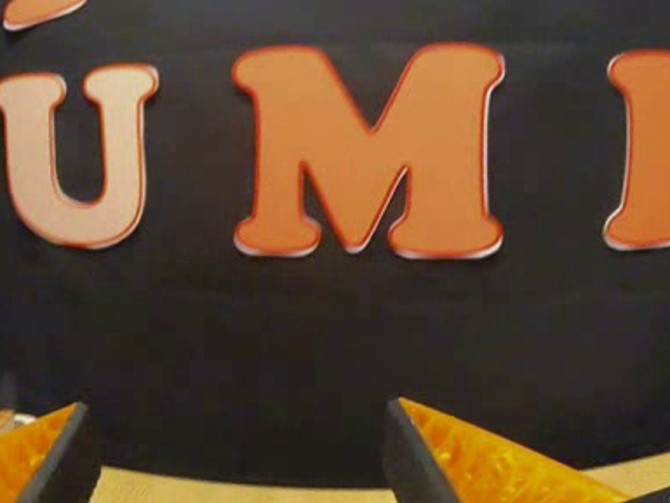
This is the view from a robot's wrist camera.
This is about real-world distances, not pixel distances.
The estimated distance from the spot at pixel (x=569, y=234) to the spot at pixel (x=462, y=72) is 286 mm.
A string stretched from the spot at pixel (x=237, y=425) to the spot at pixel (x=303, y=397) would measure 129 mm.
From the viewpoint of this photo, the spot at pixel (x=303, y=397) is 838 mm away.
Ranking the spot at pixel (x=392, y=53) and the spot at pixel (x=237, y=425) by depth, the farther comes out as the spot at pixel (x=237, y=425).
